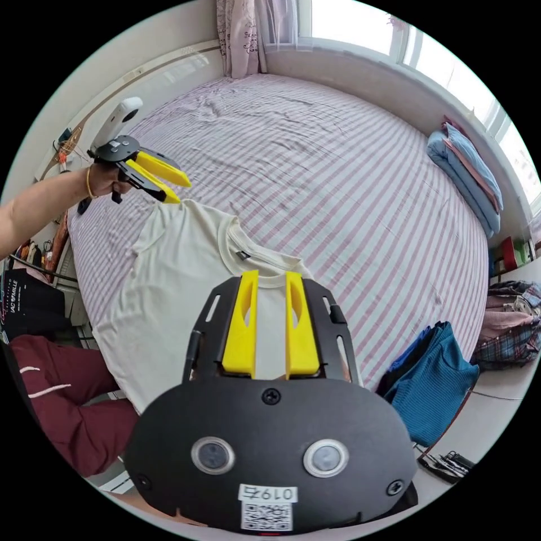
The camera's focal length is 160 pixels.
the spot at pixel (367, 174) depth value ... 0.401 metres
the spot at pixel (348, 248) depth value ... 0.356 metres
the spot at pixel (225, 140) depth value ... 0.481 metres
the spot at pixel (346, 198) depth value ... 0.384 metres
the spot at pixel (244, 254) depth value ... 0.355 metres
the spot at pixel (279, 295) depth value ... 0.338 metres
